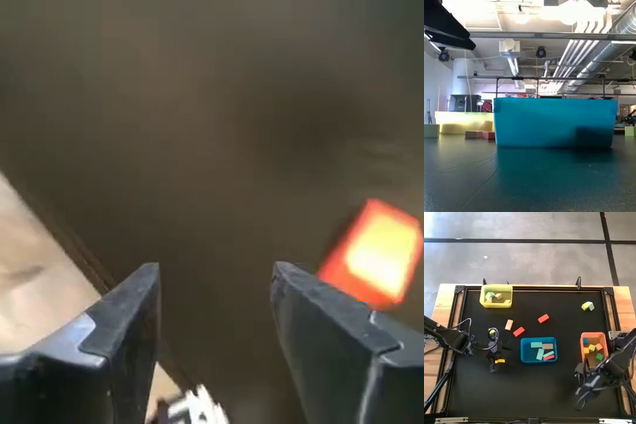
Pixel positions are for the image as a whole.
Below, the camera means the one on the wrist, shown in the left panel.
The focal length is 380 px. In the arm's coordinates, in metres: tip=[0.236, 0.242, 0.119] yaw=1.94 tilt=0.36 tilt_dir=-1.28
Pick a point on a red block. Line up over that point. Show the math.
Red block: pixel (376, 255)
Where the gripper would land: (282, 174)
Offset right in the picture ≈ 0.054 m
Offset up in the picture ≈ -0.035 m
Picture right, in the arm's axes = (cos(yaw), sin(yaw)) = (cos(1.94), sin(1.94)) = (-0.361, 0.933)
Picture up, in the arm's axes = (-sin(yaw), cos(yaw)) = (-0.933, -0.361)
Move = offset right · picture right + offset up · picture up = 0.054 · (-0.361, 0.933) + (-0.035) · (-0.933, -0.361) = (0.013, 0.063) m
Goal = tip + move = (0.236, 0.242) + (0.013, 0.063) = (0.249, 0.305) m
Distance to move = √(0.013² + 0.063²) = 0.064 m
Lined up before moving (within 0.02 m)? 0.064 ≥ 0.02, so no
